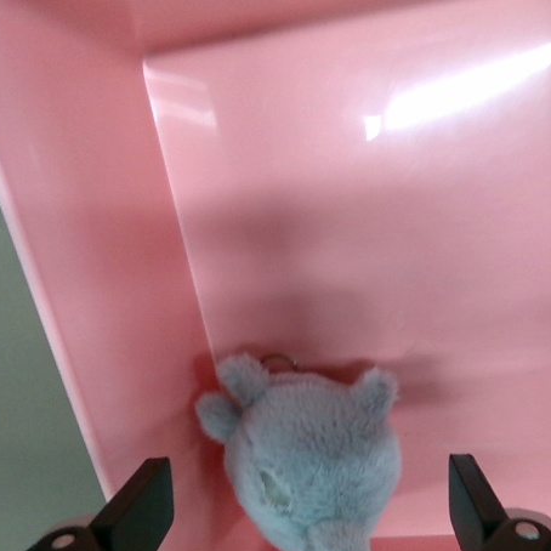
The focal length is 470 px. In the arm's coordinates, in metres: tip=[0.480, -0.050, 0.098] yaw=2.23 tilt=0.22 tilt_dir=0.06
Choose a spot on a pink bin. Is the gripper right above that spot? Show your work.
Pink bin: pixel (466, 194)
Where the gripper would land: (342, 347)
Error right in the picture: about 0.062 m
Error up in the picture: about 0.083 m
Picture right, in the arm's axes = (cos(yaw), sin(yaw)) = (cos(2.23), sin(2.23)) = (-0.612, 0.790)
Picture up, in the arm's axes = (-sin(yaw), cos(yaw)) = (-0.790, -0.612)
Move = error right * picture right + error up * picture up = 0.062 * (-0.612, 0.790) + 0.083 * (-0.790, -0.612) = (-0.104, -0.002) m
Goal = tip + move = (0.480, -0.050) + (-0.104, -0.002) = (0.376, -0.052) m
Distance to move = sqrt((-0.104)^2 + (-0.002)^2) = 0.104 m
Lined up (within 0.02 m)? 0.104 >= 0.02, so no
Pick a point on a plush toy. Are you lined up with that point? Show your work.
Plush toy: pixel (312, 454)
Where the gripper would land: (342, 347)
Error right in the picture: about -0.007 m
Error up in the picture: about -0.027 m
Picture right, in the arm's axes = (cos(yaw), sin(yaw)) = (cos(2.23), sin(2.23)) = (-0.612, 0.790)
Picture up, in the arm's axes = (-sin(yaw), cos(yaw)) = (-0.790, -0.612)
Move = error right * picture right + error up * picture up = -0.007 * (-0.612, 0.790) + (-0.027) * (-0.790, -0.612) = (0.026, 0.011) m
Goal = tip + move = (0.480, -0.050) + (0.026, 0.011) = (0.506, -0.039) m
Distance to move = sqrt(0.026^2 + 0.011^2) = 0.028 m
Lined up (within 0.02 m)? 0.028 >= 0.02, so no
